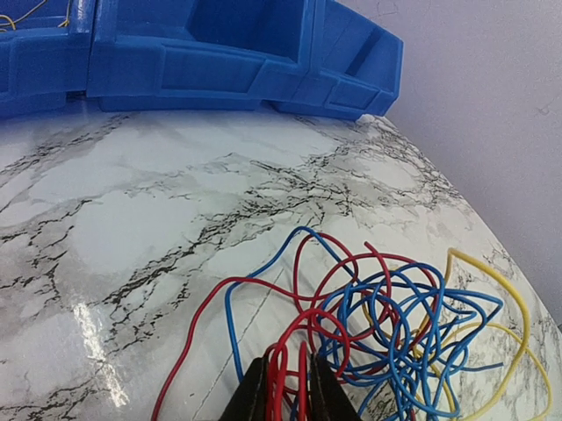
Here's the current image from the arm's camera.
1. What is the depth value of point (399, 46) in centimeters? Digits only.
27.9
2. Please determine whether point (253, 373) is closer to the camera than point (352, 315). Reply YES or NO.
YES
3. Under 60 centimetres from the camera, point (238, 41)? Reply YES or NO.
YES
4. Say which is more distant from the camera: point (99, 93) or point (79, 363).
point (99, 93)
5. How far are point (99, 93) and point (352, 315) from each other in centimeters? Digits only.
18.2
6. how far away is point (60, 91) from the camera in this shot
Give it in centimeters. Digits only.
11.4
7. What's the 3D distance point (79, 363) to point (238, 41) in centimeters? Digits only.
26.9
